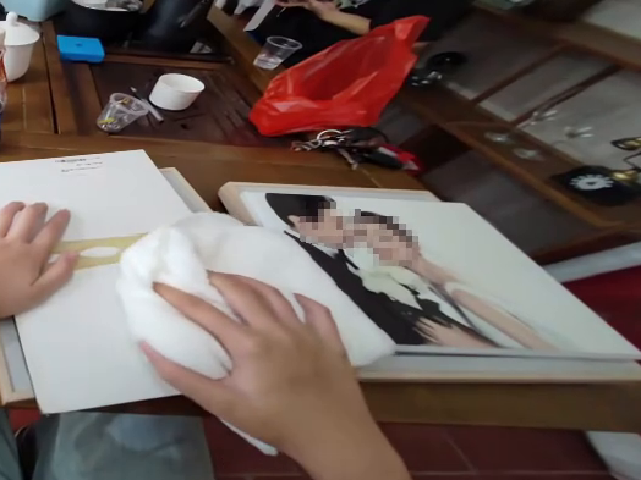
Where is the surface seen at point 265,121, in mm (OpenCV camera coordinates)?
(-41, -256, 786)

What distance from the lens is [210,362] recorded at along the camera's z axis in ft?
0.98

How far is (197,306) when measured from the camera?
308 mm

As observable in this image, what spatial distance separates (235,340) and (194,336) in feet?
0.08

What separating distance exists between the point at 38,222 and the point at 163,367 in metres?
0.17

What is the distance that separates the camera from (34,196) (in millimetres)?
341

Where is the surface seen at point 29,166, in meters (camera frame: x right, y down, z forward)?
(-0.237, -0.091, 0.363)

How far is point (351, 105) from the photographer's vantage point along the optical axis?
81.2 cm

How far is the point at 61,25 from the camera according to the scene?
743 millimetres

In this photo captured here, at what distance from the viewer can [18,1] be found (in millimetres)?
632

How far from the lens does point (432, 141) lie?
2.19m

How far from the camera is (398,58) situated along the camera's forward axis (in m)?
0.75

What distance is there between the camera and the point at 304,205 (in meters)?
0.55

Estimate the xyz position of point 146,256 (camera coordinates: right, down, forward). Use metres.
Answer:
(-0.099, 0.025, 0.325)
